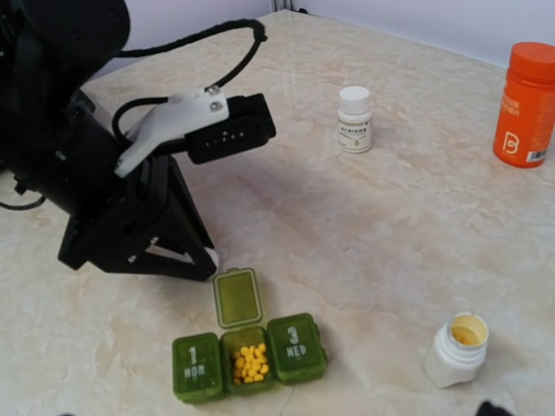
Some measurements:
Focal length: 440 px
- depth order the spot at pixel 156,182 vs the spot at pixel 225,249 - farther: The spot at pixel 225,249
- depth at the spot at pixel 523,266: 30 cm
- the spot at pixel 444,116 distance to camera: 47 cm
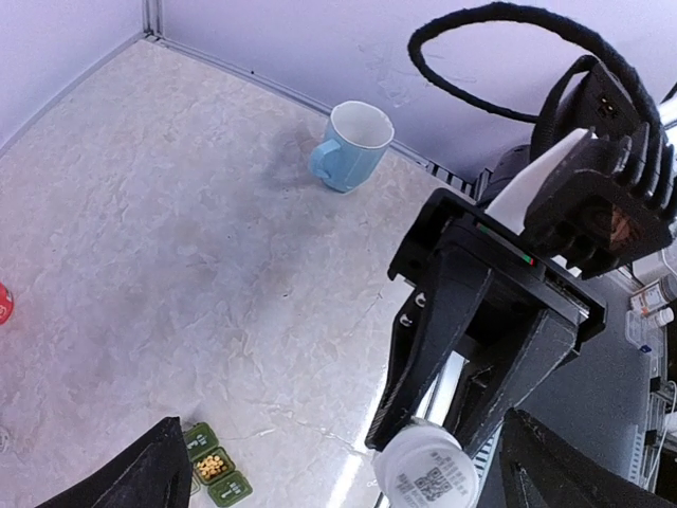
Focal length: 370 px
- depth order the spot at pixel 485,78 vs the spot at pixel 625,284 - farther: The spot at pixel 625,284
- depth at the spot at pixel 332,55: 58 cm
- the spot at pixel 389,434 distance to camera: 12 cm
